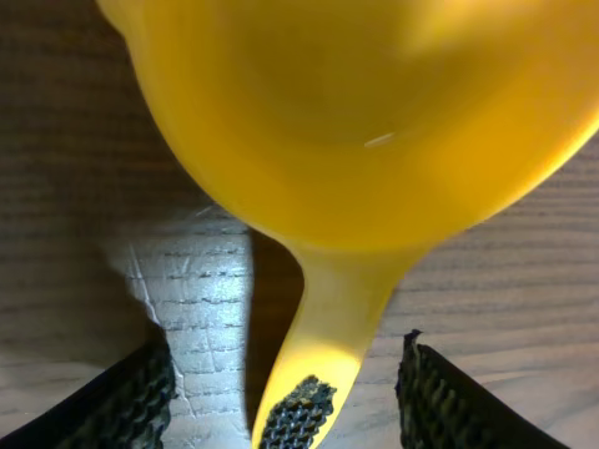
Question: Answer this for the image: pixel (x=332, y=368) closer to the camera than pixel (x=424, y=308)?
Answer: yes

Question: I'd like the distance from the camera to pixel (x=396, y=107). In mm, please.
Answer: 73 millimeters

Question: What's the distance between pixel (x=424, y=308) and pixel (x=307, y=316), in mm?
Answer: 49 millimeters

